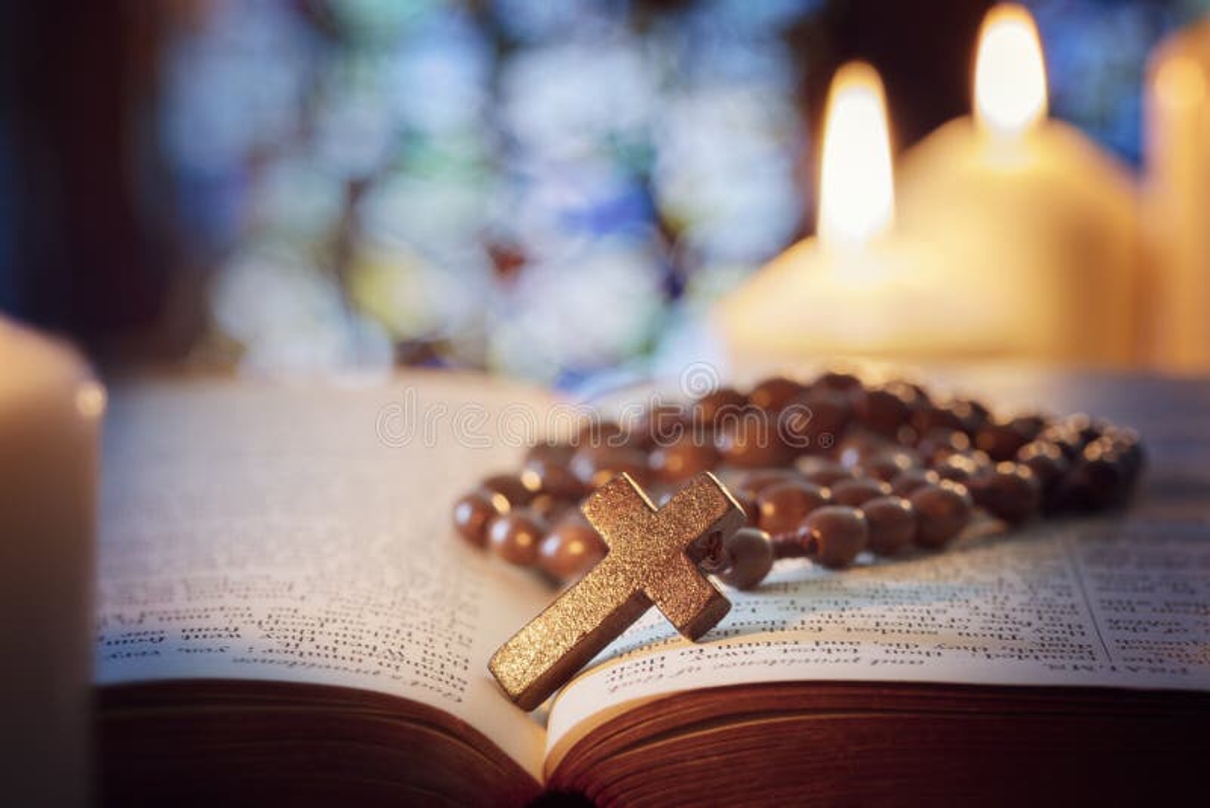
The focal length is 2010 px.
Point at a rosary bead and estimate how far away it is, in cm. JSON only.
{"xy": [608, 465], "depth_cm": 34.0}
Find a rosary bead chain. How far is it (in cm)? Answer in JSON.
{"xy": [809, 475], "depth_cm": 32.3}
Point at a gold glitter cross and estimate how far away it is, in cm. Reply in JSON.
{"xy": [622, 584], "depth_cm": 27.6}
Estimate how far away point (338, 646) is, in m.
0.274
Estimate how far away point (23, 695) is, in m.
0.226
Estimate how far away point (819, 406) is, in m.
0.345
